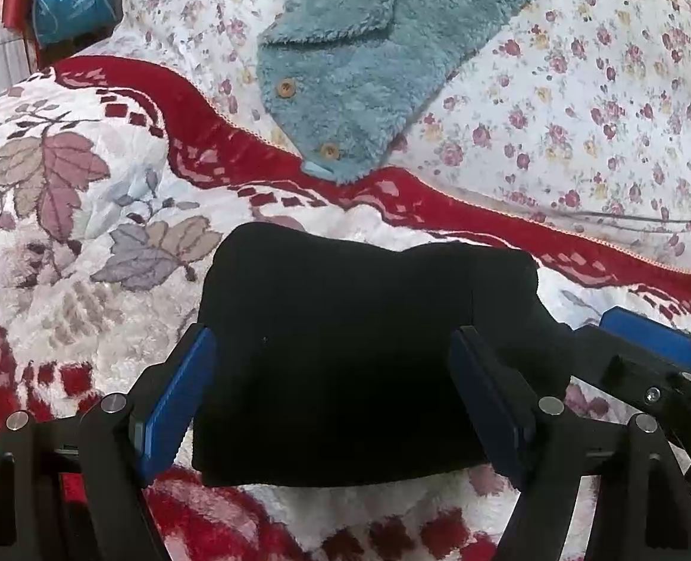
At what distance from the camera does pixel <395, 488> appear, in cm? 19.5
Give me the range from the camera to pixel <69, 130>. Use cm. 31.2
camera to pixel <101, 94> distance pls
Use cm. 36.4
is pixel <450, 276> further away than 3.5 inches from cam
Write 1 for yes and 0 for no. 1
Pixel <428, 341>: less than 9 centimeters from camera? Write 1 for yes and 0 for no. 0
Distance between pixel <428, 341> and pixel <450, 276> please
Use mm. 49
